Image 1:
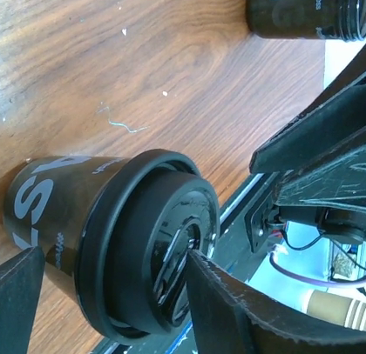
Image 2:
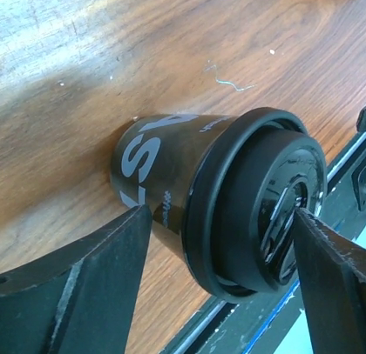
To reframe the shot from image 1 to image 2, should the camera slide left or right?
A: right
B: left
B
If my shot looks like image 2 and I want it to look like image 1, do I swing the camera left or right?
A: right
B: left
A
